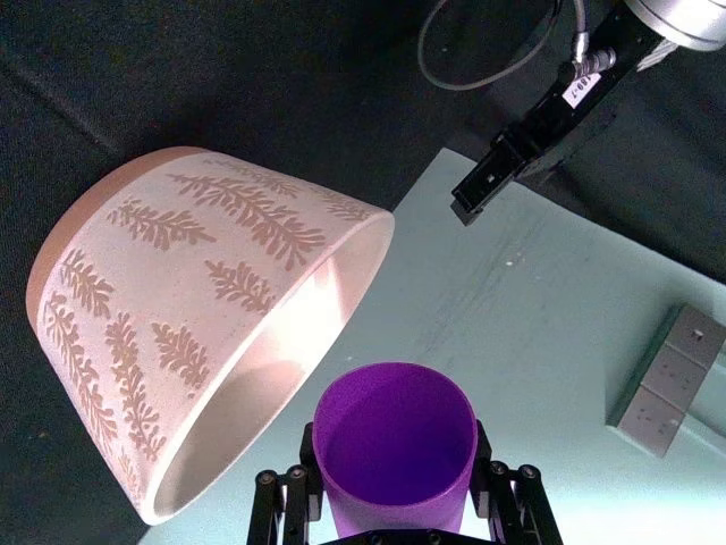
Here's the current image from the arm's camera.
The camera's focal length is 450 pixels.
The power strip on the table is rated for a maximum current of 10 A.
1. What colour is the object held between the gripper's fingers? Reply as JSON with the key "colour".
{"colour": "purple"}
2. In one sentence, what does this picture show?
A black gripper holds a purple cup beside a pale leaf-patterned pot or bowl, with another robot arm and a power strip in view over a pale table and dark fabric.
3. Determine whether the spot at pixel [698, 148] or the spot at pixel [280, 200] is closer to the camera.
spot at pixel [280, 200]
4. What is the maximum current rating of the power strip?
The power strip is rated for a maximum of 10 A.
5. Out of the spot at pixel [362, 169] and the spot at pixel [565, 418], which one is the farther away?
spot at pixel [565, 418]
6. Which of these is closer to the viewer: the pale leaf-patterned bowl at [193, 299] or the spot at pixel [483, 345]?
pale leaf-patterned bowl at [193, 299]
7. Next: the cup at [395, 445] or the spot at pixel [264, 387], which is closer to the camera?
cup at [395, 445]
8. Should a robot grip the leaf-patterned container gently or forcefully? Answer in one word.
Gently
